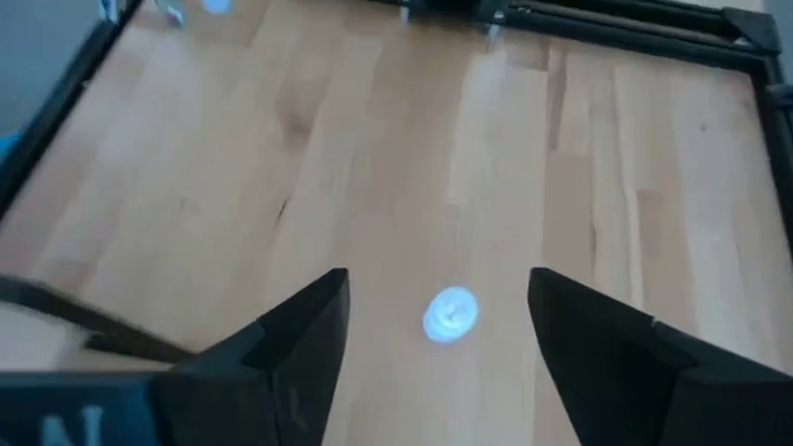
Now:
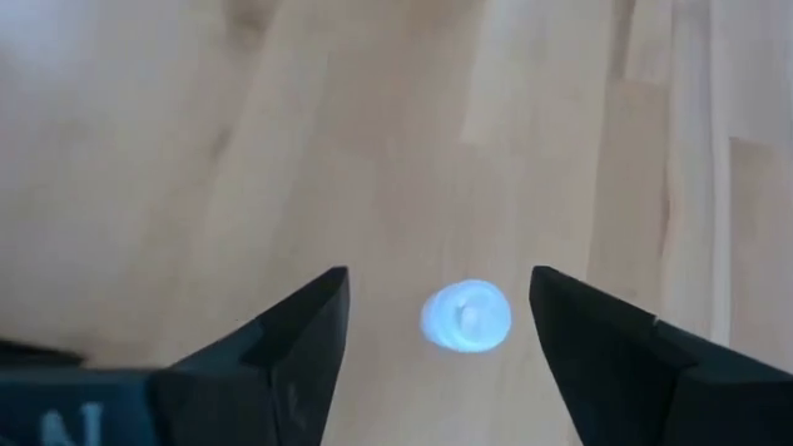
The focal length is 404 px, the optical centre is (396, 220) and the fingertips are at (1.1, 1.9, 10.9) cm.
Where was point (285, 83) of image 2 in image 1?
[324, 168]
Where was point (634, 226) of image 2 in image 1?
[570, 249]
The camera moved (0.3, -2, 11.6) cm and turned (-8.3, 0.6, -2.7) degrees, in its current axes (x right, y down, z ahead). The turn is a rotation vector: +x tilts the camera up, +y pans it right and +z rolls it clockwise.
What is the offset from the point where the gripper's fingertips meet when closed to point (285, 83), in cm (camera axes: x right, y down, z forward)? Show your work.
Match in image 1: (324, 168)
Lens distortion: small
Corrected for the turn = (324, 168) rotated by (8.3, -0.6, 2.7) degrees = (321, 103)
Shift in x = 321 − 285 = 36 px
Pixels from centre = 321 − 396 = -75 px
Depth = (focal length × move right − pixels from centre × move ahead) ÷ shift = (404 × 0.3 − (-75) × 11.6) ÷ 36 = (121.2 − (-870)) ÷ 36 = 991.2 ÷ 36 = 27.5 cm
Right of the camera ≈ -7.7 cm
Down from the camera ≈ -9.4 cm
From the fingertips = (right, down, depth) − fingertips = (-7.7, -9.4, 27.5) − (1.1, 1.9, 10.9) = (-8.8, -11.3, 16.6) cm
Between the fingers? no
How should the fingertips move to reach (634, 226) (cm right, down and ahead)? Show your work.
Match in image 1: (570, 249)
Lens distortion: small
Corrected for the turn = (570, 249) rotated by (8.3, -0.6, 2.7) degrees = (565, 198)
Shift in x = 565 − 634 = -69 px
Pixels from centre = 565 − 396 = 169 px
Depth = (focal length × move right − pixels from centre × move ahead) ÷ shift = (404 × 0.3 − 169 × 11.6) ÷ (-69) = (121.2 − 1960.4) ÷ (-69) = -1839.2 ÷ (-69) = 26.7 cm
Right of the camera ≈ 15.9 cm
Down from the camera ≈ 0.3 cm
From the fingertips = (right, down, depth) − fingertips = (15.9, 0.3, 26.7) − (1.1, 1.9, 10.9) = (14.8, -1.6, 15.8) cm
Between the fingers? no
